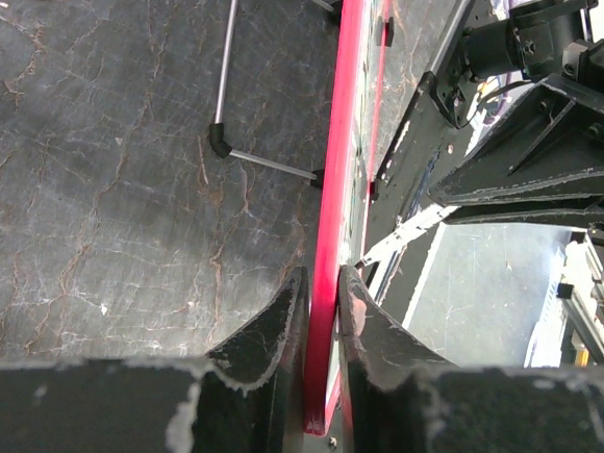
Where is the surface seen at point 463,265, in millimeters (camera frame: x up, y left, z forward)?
(-50, -209, 568)

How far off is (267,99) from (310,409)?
0.29 metres

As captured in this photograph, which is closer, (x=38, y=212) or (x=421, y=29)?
(x=38, y=212)

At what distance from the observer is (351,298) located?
0.365 ft

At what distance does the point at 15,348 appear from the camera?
257 mm

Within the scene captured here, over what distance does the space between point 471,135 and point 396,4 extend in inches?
7.81

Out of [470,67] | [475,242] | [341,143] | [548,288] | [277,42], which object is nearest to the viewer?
[341,143]

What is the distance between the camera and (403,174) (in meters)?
0.48

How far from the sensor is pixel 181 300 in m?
0.32

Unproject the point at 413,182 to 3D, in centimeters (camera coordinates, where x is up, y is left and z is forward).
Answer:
(4.9, -12.6, 49.6)

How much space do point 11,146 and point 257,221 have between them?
16.8 cm

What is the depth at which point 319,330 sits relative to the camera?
0.381 feet

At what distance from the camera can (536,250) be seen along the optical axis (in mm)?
719

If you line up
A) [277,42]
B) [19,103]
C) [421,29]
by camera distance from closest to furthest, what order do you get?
[19,103], [277,42], [421,29]

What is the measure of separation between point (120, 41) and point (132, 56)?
11 mm

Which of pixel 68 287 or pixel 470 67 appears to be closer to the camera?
pixel 68 287

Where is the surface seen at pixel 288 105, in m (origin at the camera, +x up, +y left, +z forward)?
(0.101, 0.010, 0.378)

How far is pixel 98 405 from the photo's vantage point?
3.4 cm

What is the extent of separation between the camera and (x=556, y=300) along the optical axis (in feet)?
2.55

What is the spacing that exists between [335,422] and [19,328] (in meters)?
0.28

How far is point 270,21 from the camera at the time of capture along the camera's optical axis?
1.196 ft

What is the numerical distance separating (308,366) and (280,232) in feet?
0.86
